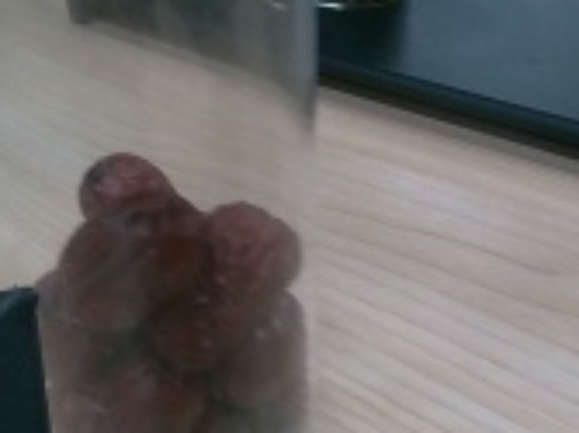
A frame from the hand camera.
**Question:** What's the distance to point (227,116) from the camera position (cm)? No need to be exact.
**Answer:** Approx. 11 cm.

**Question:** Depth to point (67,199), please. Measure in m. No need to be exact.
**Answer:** Approx. 0.11 m.

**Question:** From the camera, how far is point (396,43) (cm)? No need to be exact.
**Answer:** Approx. 33 cm.

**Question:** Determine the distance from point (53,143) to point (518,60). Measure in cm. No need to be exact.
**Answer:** Approx. 24 cm.

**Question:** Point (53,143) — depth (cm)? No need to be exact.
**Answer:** Approx. 11 cm.

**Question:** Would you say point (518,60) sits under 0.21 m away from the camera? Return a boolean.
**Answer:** False

